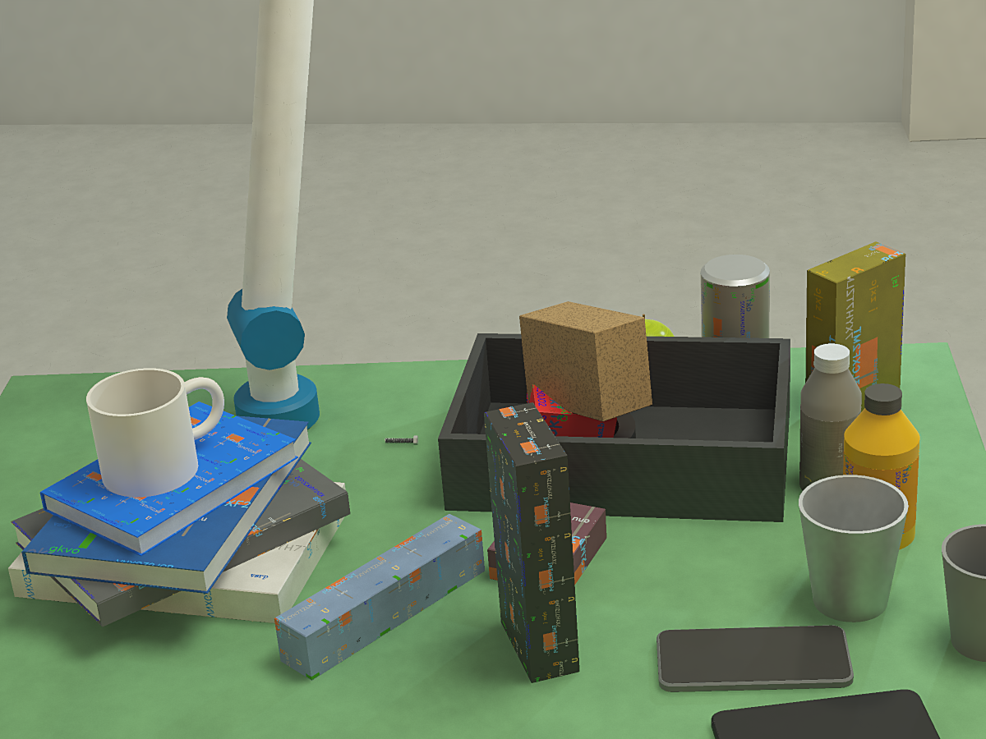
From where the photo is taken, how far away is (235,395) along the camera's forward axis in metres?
1.802

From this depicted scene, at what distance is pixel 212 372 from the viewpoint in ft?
6.292

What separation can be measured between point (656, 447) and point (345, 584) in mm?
297

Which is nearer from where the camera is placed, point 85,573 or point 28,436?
point 85,573

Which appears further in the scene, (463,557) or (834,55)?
(834,55)

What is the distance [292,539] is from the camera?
1.571m

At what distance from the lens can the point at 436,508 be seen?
1658 mm

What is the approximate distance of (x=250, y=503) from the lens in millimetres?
1542

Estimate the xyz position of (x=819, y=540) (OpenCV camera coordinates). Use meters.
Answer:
(0.254, 0.133, 1.435)

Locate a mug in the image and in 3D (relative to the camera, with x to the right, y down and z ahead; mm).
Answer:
[148,437], at (-281, 55, 1503)

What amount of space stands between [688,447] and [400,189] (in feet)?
10.335

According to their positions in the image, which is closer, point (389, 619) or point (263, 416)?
point (389, 619)

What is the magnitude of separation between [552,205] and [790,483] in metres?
2.895

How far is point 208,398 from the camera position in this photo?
186.8cm

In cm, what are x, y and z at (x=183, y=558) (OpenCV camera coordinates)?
(-24.8, 15.2, 147.6)

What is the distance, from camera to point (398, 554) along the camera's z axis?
1519mm

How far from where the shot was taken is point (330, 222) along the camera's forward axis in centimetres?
450.3

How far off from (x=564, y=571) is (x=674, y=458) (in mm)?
236

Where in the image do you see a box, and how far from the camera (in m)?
(859,312), 1.693 m
